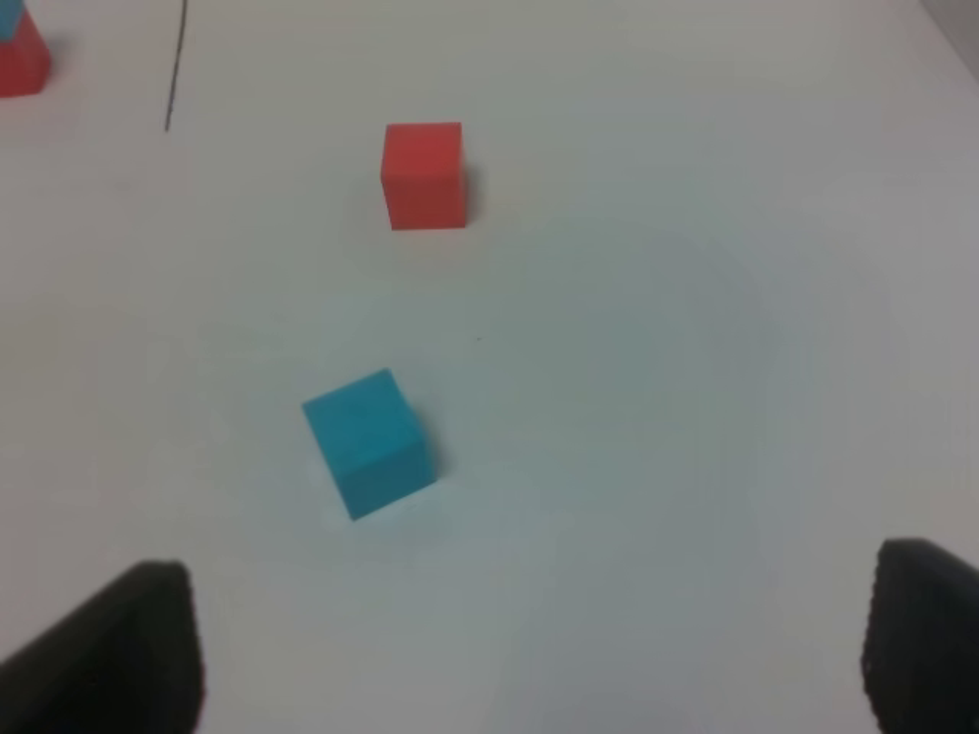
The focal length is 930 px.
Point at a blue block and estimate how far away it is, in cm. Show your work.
Location: (369, 441)
Edges: (348, 384), (398, 498)
Size in the image = √((398 - 348)² + (498 - 384)²) = 124 px
Actual size ≈ 5.3 cm
Depth = focal length · actual size / size in the image = 930 · 5.3 / 124 = 39.8 cm
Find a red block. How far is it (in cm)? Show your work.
Location: (424, 175)
Edges: (424, 123), (424, 228)
Size in the image = 228 - 123 = 105 px
Actual size ≈ 5.5 cm
Depth = focal length · actual size / size in the image = 930 · 5.5 / 105 = 48.7 cm
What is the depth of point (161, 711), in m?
0.103
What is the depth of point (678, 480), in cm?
40.3
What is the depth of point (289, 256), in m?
0.500
